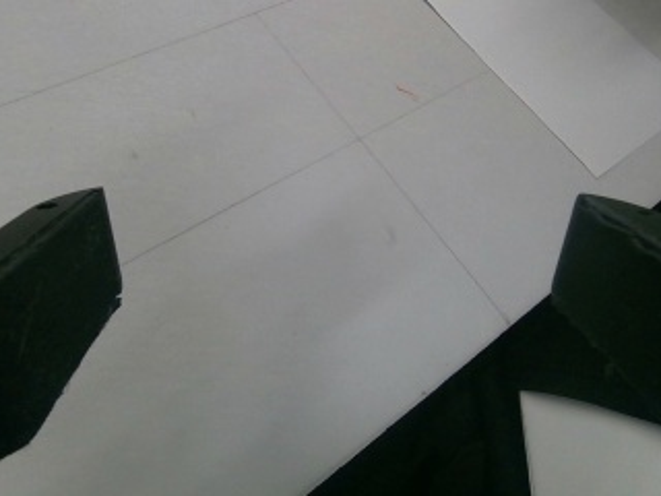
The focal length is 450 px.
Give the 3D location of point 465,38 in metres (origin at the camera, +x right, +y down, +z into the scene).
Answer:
(0.076, -0.119, 0.258)

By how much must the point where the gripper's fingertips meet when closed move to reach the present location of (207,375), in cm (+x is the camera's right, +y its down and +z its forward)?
(-4.4, 5.1, 5.3)

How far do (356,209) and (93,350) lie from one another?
11.9 centimetres

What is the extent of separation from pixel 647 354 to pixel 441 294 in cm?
12.1

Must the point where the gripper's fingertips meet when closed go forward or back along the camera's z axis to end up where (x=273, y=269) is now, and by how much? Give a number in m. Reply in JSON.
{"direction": "forward", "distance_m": 0.074}

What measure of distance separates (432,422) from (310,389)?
4.9 centimetres

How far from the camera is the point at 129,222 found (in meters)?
0.177

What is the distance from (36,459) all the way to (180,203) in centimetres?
10.4

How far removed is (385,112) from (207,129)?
0.088 metres

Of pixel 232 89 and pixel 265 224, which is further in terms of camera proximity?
pixel 232 89

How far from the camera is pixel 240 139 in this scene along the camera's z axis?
0.664 ft

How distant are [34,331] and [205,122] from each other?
0.156 metres

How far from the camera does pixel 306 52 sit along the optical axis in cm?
23.0

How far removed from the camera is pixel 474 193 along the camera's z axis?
0.217 meters

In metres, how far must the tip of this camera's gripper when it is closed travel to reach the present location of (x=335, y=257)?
0.082

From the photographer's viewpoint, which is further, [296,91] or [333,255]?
[296,91]

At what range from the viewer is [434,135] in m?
0.226

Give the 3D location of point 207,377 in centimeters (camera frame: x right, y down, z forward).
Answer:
(-4.5, 4.7, 16.1)

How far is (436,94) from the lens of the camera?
0.237 meters

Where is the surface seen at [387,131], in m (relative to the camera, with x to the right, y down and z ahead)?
(0.027, -0.057, 0.221)

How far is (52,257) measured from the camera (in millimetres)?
66

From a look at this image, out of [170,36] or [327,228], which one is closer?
[327,228]

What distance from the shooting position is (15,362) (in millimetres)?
59

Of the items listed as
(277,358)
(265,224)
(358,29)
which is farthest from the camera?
(358,29)

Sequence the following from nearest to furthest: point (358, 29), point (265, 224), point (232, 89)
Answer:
1. point (265, 224)
2. point (232, 89)
3. point (358, 29)

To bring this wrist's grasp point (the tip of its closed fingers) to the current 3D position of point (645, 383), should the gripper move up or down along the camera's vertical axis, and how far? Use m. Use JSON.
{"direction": "down", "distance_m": 0.026}

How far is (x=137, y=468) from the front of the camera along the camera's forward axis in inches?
5.71
